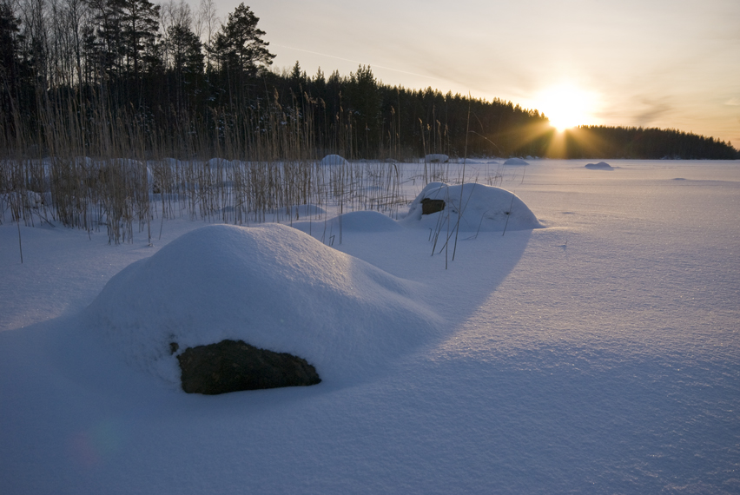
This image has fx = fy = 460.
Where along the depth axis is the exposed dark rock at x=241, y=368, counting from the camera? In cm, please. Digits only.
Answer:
237
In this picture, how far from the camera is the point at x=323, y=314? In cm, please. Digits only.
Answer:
262
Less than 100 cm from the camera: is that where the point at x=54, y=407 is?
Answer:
no
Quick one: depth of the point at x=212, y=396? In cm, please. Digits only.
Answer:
235
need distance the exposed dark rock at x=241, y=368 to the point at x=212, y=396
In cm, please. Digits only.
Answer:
20
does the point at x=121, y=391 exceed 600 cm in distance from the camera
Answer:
no
